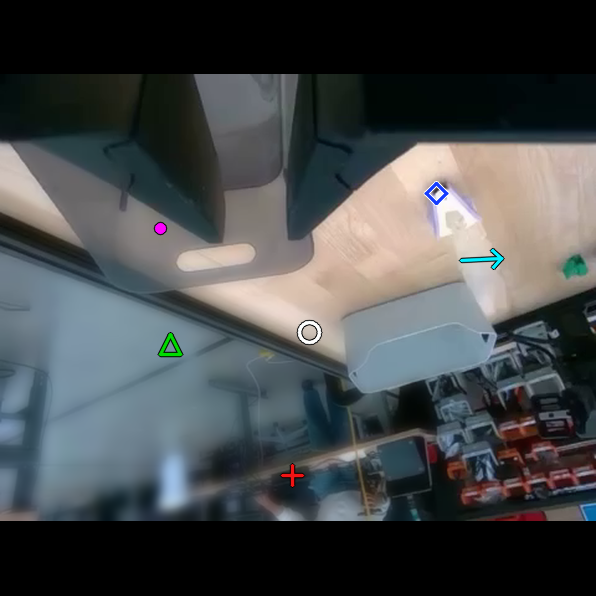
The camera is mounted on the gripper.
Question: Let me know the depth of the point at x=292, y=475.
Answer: about 2.564 metres

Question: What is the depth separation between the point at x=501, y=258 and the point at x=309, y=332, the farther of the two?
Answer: about 0.090 metres

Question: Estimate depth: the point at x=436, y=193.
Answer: about 0.358 metres

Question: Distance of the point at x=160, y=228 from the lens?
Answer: about 0.262 metres

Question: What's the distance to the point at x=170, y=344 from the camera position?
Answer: about 2.417 metres

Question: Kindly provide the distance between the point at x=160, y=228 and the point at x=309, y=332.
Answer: about 0.359 metres

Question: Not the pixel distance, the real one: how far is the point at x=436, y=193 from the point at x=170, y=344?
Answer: about 2.273 metres

